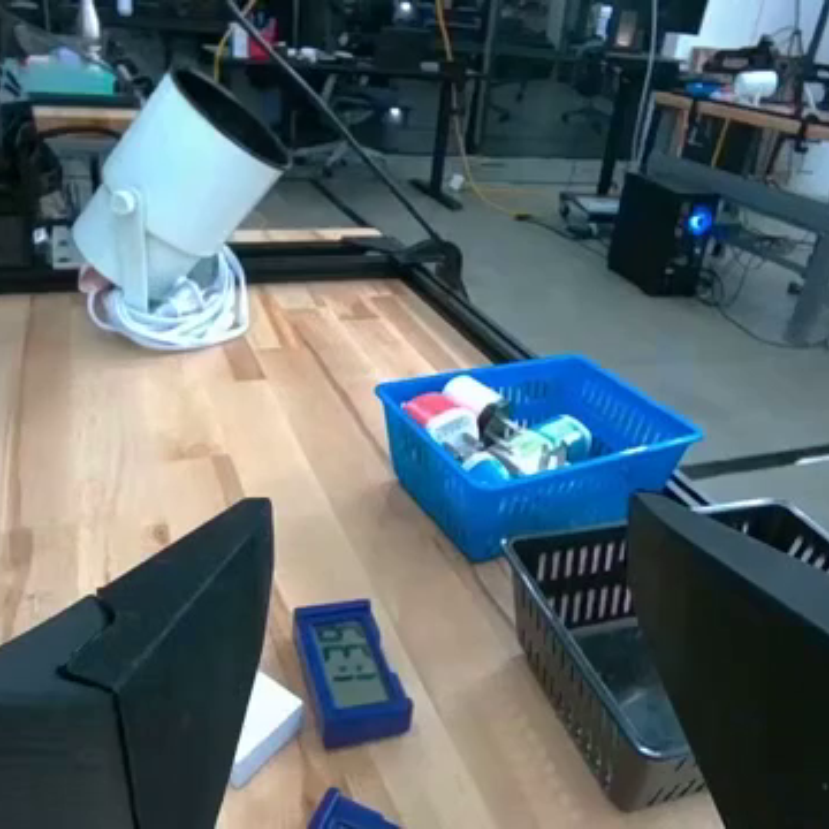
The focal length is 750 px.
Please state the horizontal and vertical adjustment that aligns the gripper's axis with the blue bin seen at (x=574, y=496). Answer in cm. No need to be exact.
right 8 cm, down 12 cm
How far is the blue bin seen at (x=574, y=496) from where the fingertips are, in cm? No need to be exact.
29 cm
